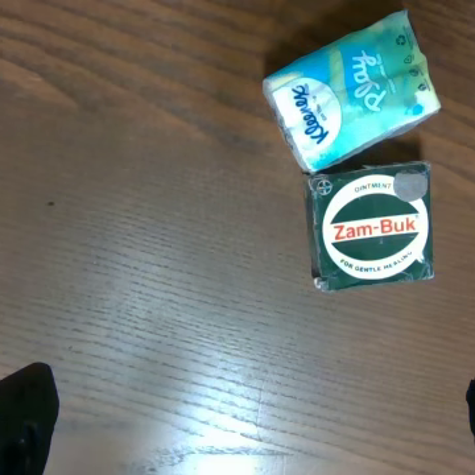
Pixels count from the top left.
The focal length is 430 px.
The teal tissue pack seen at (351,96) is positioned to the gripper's right.
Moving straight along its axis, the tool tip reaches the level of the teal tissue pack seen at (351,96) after 141mm.
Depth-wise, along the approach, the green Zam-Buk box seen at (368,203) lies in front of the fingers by 137mm.
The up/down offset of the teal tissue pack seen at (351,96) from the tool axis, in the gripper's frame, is 43mm up.
